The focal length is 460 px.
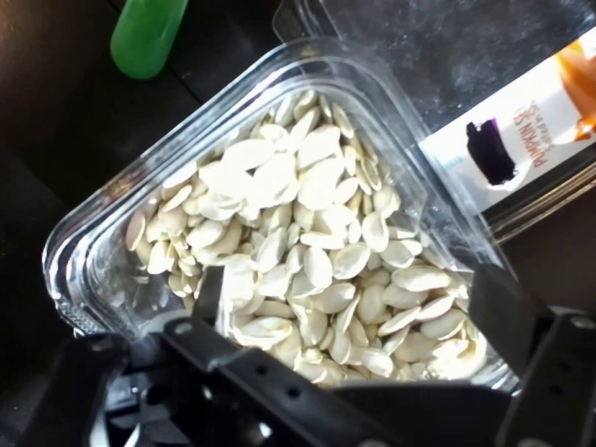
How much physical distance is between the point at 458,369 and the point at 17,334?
22.6 centimetres

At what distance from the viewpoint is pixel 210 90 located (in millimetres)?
200

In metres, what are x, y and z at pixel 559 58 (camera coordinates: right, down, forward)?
(0.117, -0.074, 0.214)

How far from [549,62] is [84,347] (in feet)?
0.72

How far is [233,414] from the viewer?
0.10 meters

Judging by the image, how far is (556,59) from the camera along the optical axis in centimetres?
21.4

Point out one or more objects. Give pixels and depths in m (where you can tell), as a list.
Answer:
- white-and-orange label (544,118): 0.225 m
- square see-through plastic container (159,161)
- clear plastic lid (456,49)

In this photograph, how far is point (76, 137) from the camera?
0.654 feet

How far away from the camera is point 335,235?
0.620ft

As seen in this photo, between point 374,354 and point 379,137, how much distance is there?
0.10m

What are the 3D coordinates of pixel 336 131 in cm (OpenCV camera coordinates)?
(1.3, -3.3, 16.2)

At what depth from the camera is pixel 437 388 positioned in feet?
0.32

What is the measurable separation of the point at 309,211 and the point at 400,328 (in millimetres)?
72

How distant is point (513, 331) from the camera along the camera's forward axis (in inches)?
5.47

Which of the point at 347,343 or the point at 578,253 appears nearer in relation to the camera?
the point at 347,343

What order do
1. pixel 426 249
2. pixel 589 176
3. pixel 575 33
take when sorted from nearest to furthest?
pixel 426 249, pixel 575 33, pixel 589 176

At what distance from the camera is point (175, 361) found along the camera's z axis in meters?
0.11

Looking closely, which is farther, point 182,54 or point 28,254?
point 28,254
